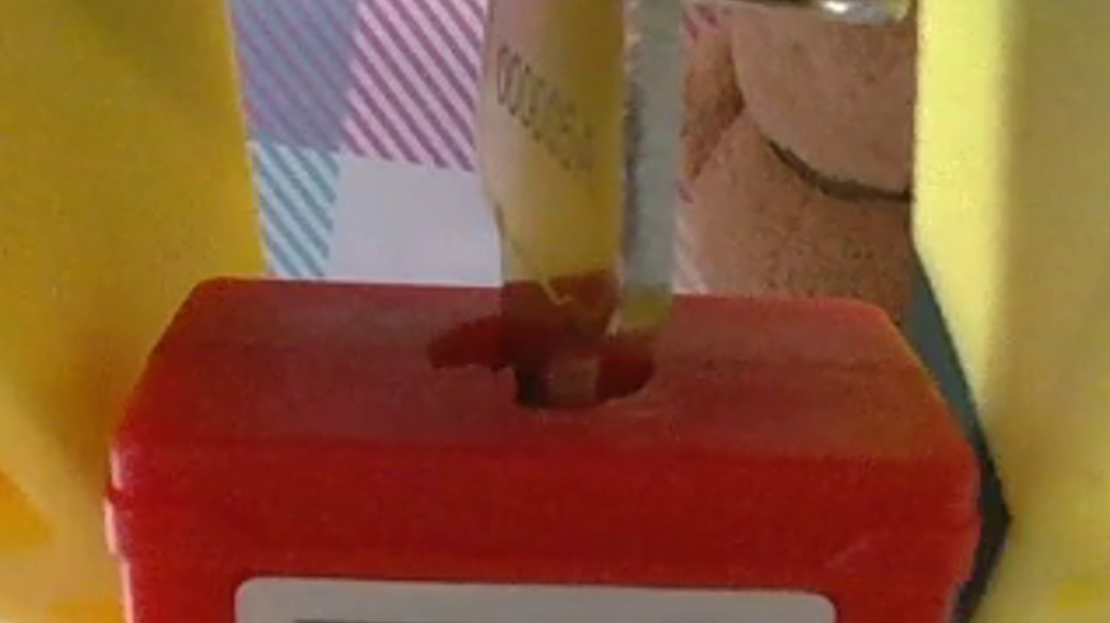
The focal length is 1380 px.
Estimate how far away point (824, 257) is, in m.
0.483
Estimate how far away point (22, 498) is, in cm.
7.3
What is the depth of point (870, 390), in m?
0.065
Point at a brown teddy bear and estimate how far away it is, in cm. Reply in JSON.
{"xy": [800, 103], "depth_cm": 44.3}
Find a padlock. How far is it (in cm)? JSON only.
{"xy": [544, 593], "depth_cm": 5.9}
